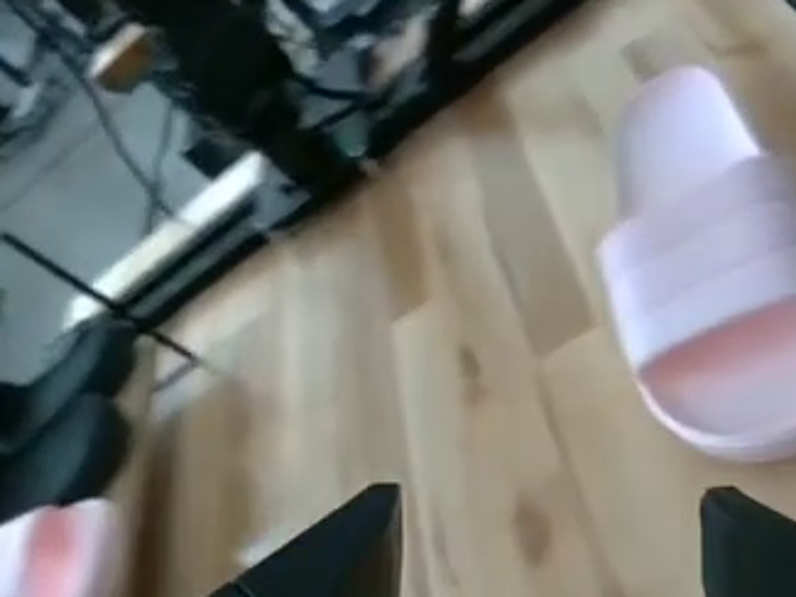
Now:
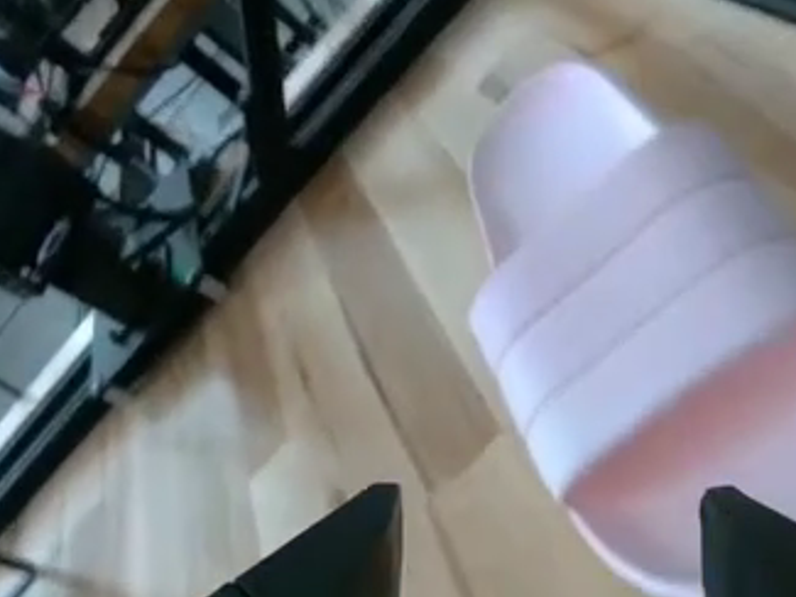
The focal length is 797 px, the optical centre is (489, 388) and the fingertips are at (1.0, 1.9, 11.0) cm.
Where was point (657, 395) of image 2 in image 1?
[708, 322]
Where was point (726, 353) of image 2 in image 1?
[760, 305]
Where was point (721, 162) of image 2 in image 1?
[788, 185]
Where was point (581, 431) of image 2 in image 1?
[656, 337]
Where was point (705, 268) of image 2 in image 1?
[758, 253]
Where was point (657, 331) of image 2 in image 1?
[720, 284]
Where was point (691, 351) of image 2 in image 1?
[741, 299]
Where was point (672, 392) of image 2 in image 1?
[724, 321]
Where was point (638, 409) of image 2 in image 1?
[694, 329]
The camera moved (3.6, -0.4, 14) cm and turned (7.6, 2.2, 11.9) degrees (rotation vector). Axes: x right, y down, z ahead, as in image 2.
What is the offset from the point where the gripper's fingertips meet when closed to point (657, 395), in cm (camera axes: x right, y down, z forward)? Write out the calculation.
Match in image 1: (708, 322)
Lens distortion: small, but the point shifts too little to triangulate reliably
Depth by eye ≈ 20.9 cm
Right of the camera = (x − centre x) × depth / focal length = (657 − 489) × 20.9 / 797 = 4.4 cm
Down from the camera = (y − centre y) × depth / focal length = (395 − 388) × 20.9 / 797 = 0.2 cm
Offset = (right, down, depth) − fingertips = (4.4, 0.2, 20.9) − (1.0, 1.9, 11.0) = (3.4, -1.7, 9.9) cm
Between the fingers? no
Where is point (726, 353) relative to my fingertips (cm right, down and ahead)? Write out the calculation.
Match in image 1: (760, 305)
Lens distortion: small, but the point shifts too little to triangulate reliably
Depth by eye ≈ 20.1 cm
Right of the camera = (x − centre x) × depth / focal length = (726 − 489) × 20.1 / 797 = 6.0 cm
Down from the camera = (y − centre y) × depth / focal length = (353 − 388) × 20.1 / 797 = -0.9 cm
Offset = (right, down, depth) − fingertips = (6.0, -0.9, 20.1) − (1.0, 1.9, 11.0) = (5.0, -2.8, 9.1) cm
Between the fingers? no
